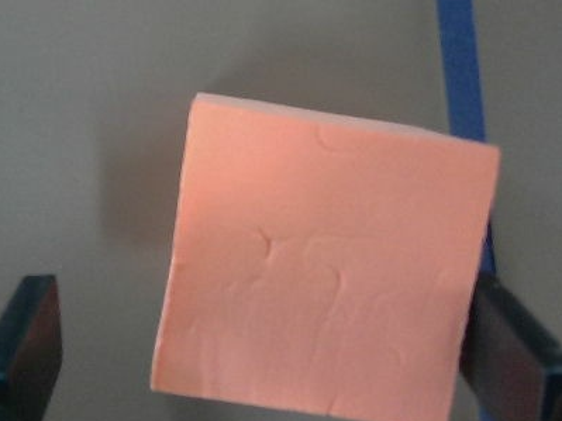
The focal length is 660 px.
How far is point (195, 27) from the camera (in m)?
0.187
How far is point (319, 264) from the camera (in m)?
0.131
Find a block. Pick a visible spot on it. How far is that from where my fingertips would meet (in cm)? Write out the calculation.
Where the fingertips would meet: at (256, 293), depth ~ 15.9 cm
Block: at (324, 278), depth ~ 13.1 cm
Forward = object depth - fingertip depth = 13.1 - 15.9 = -2.8 cm
Right of the fingertips ~ 1.2 cm
Down from the fingertips ~ -1.0 cm
Total distance = sqrt(forward**2 + right**2 + down**2) = sqrt((-2.8)**2 + 1.2**2 + (-1.0)**2) = 3.2 cm
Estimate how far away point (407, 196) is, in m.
0.130
